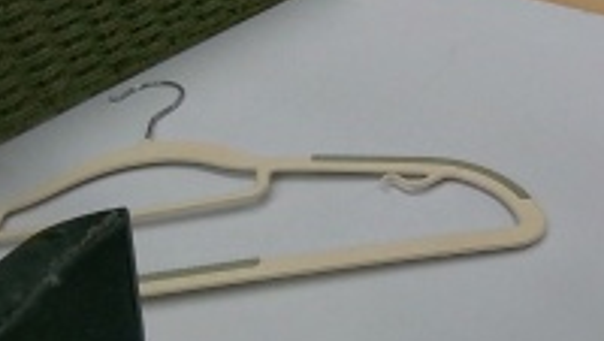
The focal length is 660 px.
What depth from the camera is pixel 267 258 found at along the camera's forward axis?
0.318m

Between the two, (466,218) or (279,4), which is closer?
(466,218)

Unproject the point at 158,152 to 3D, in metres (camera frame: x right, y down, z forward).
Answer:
(-0.083, -0.010, 0.403)

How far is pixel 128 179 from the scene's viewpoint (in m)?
0.392

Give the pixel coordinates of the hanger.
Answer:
(523, 218)

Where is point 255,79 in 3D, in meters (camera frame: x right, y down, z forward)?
(-0.030, -0.062, 0.458)

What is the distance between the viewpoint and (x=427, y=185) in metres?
0.334

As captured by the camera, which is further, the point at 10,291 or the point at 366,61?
the point at 366,61

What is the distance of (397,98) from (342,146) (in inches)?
2.21

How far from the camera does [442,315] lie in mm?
270

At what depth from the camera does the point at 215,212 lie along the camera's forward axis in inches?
13.88

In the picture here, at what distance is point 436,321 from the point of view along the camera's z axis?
268 mm

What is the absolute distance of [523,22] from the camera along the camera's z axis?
456 mm

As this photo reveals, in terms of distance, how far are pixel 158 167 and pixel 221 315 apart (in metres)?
0.129

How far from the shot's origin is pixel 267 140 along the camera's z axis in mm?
398

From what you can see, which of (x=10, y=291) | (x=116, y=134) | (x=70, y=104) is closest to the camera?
(x=10, y=291)

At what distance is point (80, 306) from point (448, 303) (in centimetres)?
21.7

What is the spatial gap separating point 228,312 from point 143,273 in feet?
0.179
